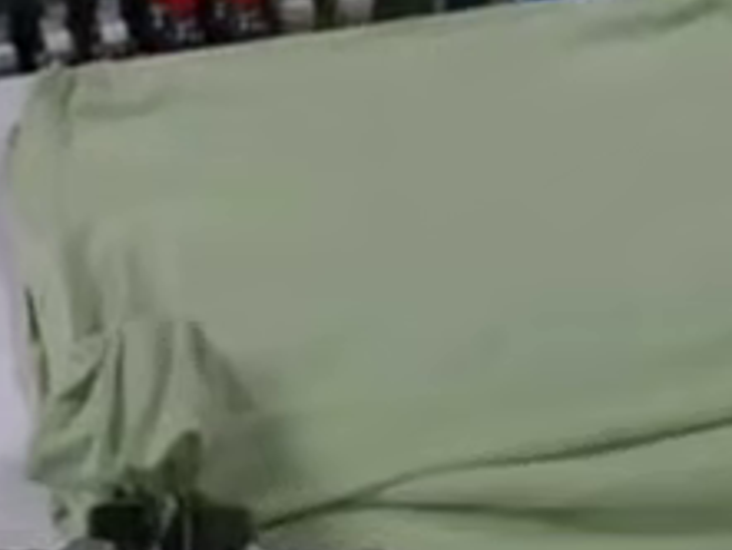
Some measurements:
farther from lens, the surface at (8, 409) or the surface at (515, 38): surface at (515, 38)
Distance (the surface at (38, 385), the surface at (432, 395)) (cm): 9.7
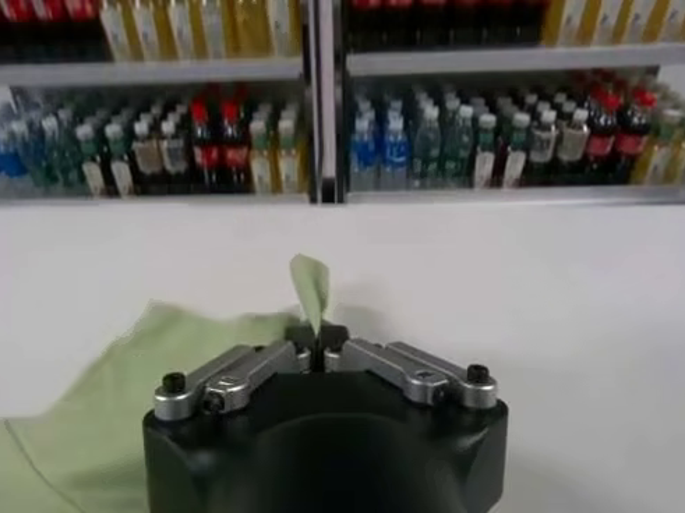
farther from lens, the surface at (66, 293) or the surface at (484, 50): surface at (484, 50)
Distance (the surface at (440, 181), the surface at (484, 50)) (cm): 30.8
